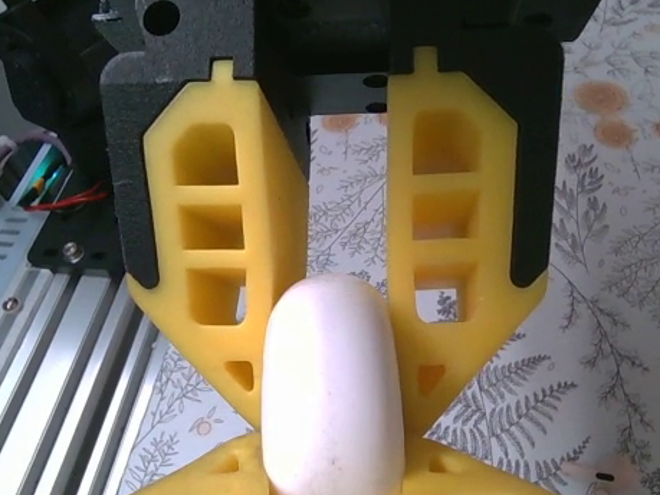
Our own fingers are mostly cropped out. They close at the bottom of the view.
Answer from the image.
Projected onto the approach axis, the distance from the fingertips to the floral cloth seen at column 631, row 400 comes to 16.3 centimetres.
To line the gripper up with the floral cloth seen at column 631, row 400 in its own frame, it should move 16.0 centimetres to the right and 12.0 centimetres down.
